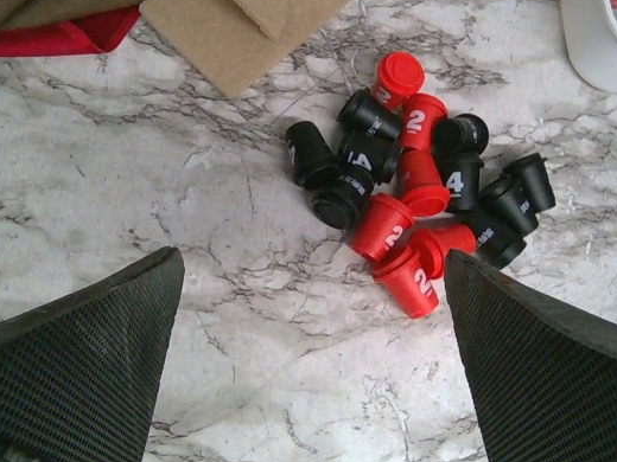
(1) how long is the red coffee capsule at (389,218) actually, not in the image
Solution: 4 centimeters
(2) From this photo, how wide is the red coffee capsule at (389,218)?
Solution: 3 centimeters
